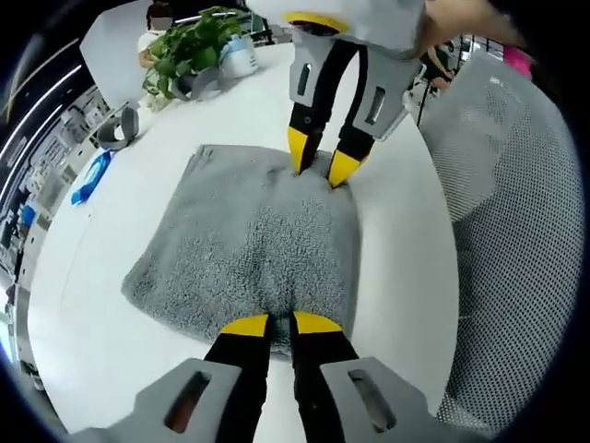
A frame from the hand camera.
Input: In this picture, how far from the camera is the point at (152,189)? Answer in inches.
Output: 9.2 in
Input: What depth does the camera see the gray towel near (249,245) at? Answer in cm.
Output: 12.9 cm
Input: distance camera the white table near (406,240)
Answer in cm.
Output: 14.6 cm
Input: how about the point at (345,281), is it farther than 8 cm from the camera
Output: yes
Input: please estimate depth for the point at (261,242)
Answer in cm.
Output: 13.0 cm
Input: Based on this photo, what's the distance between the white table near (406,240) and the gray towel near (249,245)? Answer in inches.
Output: 5.1 in
